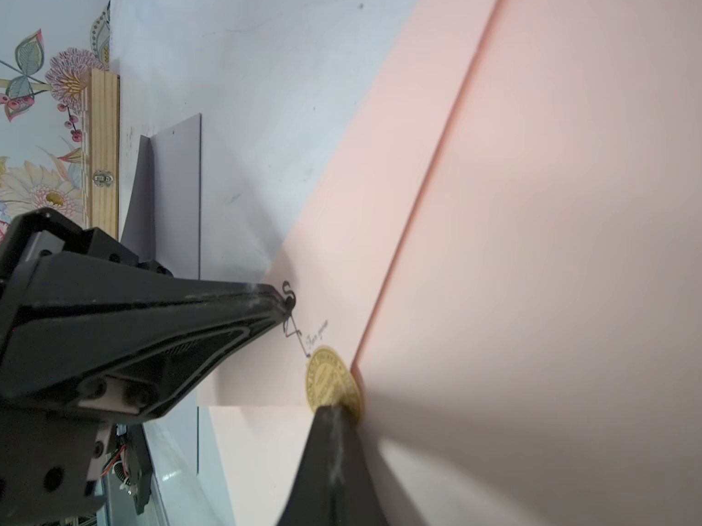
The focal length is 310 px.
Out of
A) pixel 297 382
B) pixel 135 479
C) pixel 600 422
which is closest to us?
pixel 600 422

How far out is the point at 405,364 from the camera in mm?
85

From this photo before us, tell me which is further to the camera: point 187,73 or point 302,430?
point 187,73

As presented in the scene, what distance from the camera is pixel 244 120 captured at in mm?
136

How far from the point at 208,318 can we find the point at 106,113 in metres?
0.409

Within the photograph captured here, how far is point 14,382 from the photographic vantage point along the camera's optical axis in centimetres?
7.9

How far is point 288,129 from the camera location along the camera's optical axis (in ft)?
0.371

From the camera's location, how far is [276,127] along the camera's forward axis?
118mm

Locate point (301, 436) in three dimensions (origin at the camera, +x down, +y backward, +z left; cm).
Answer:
(6.1, -11.9, 2.0)

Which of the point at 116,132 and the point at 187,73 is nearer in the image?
the point at 187,73

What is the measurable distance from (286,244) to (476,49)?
83mm

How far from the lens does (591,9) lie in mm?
52

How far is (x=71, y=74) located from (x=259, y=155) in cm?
54.4

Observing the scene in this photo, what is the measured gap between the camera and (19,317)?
0.293 ft

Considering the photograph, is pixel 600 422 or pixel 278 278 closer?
pixel 600 422

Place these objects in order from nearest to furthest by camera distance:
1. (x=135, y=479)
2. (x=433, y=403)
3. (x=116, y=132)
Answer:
1. (x=433, y=403)
2. (x=135, y=479)
3. (x=116, y=132)

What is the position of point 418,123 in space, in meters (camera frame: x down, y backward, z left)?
(-0.032, -0.075, -0.016)

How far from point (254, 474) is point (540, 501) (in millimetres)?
128

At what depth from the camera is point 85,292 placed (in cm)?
9.4

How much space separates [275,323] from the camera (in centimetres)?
11.7

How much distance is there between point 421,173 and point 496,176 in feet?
0.057

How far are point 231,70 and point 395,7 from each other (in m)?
0.100

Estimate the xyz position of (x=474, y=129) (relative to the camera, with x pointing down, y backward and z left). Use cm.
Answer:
(-2.6, -6.6, -2.6)
